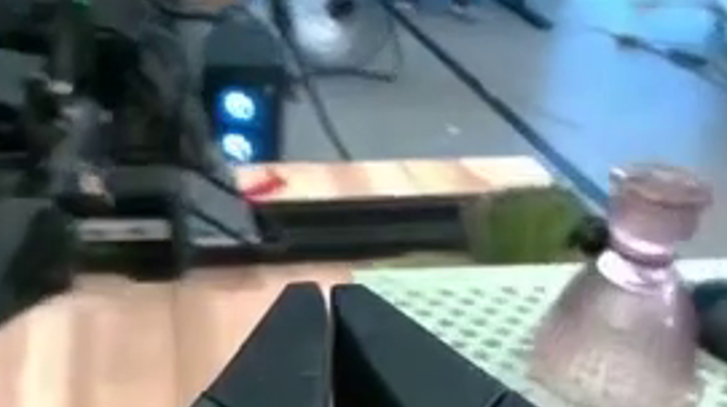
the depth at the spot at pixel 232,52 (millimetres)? 2255 mm.
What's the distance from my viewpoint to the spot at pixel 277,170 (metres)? I'd estimate 0.847 m.
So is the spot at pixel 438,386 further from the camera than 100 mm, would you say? Nope
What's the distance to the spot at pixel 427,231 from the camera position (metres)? I'd say 0.735 m.
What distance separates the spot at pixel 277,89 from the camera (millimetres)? 2242 mm, roughly.
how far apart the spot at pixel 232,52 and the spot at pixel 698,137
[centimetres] Approximately 190.6 cm.
